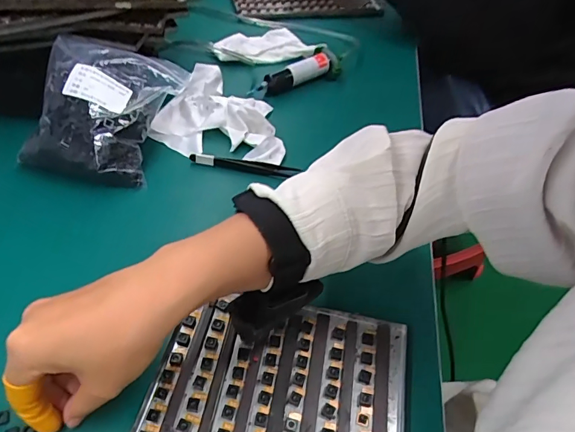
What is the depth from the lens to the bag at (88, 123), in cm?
44.9
